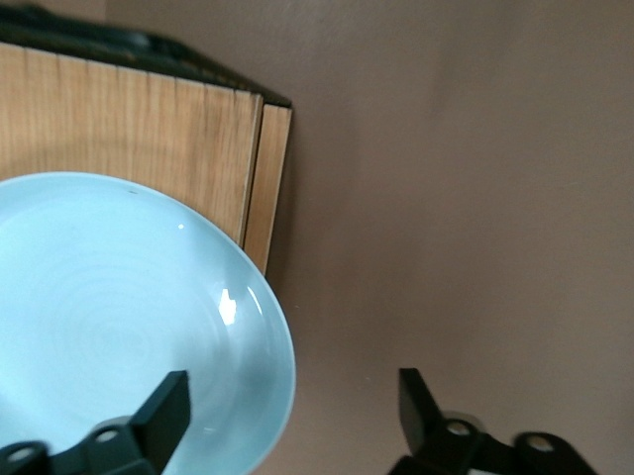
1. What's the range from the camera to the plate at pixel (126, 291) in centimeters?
Roughly 17 centimeters
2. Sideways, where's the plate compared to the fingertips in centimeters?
7 centimeters to the left
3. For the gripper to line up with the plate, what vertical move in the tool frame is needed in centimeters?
4 centimeters up
